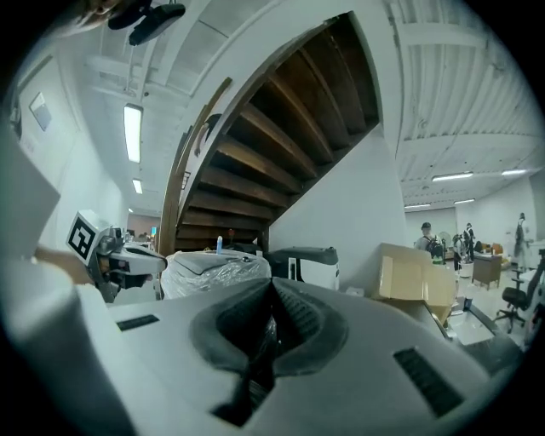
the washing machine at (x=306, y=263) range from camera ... 39.5 inches
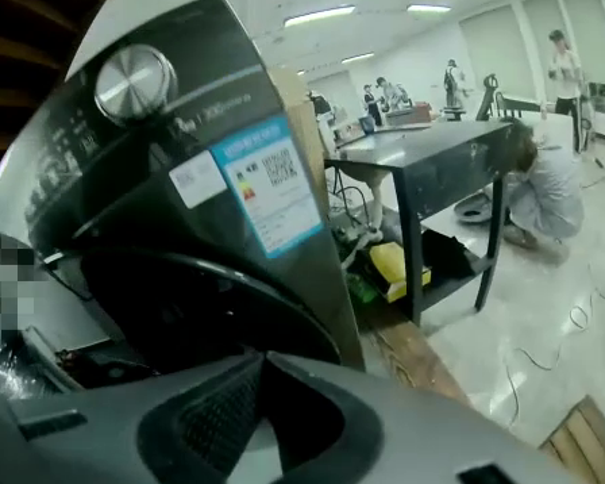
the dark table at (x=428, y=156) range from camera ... 16.5 inches
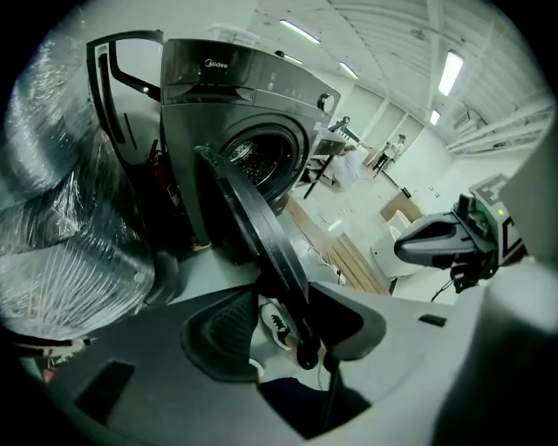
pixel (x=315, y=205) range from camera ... 67.1 inches
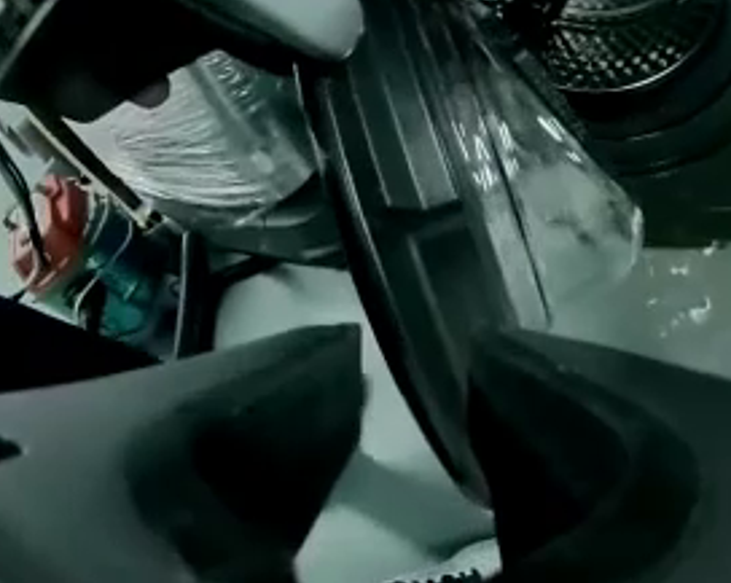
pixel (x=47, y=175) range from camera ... 33.9 inches
